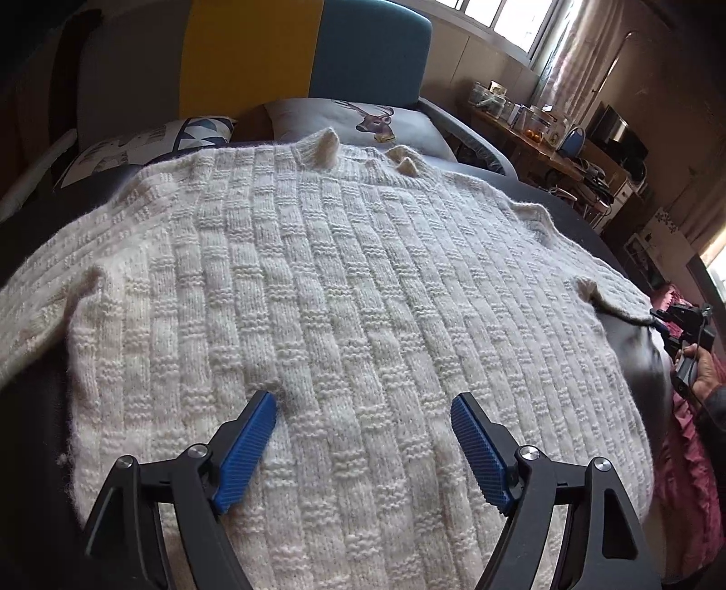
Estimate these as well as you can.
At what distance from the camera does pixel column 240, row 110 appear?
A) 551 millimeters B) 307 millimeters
A

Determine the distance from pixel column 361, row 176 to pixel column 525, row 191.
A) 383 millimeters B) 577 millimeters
A

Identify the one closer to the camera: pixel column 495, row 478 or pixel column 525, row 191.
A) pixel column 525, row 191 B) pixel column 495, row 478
B

